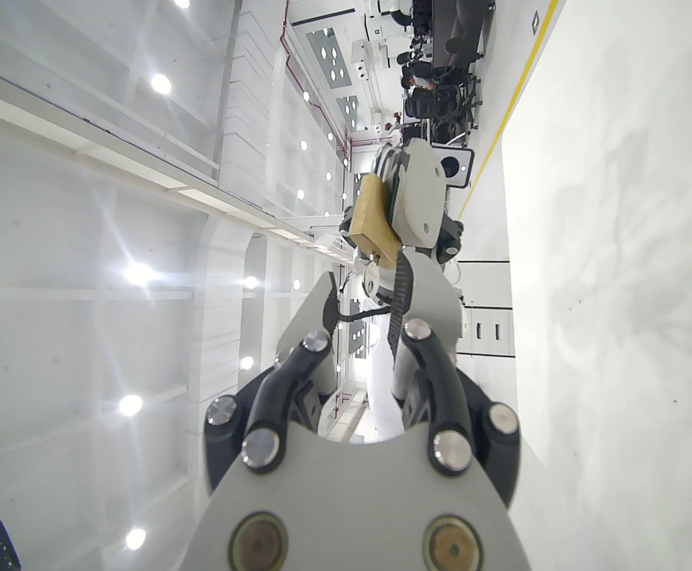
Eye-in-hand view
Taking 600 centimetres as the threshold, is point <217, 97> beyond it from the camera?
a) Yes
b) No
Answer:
b)
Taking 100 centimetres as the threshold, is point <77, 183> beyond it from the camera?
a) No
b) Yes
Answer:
b)
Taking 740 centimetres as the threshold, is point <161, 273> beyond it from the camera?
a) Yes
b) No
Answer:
b)
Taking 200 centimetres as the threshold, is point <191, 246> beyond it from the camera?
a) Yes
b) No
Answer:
a)
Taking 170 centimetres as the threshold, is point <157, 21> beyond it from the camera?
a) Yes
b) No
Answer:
a)
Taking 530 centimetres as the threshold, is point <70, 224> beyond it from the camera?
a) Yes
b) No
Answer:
b)
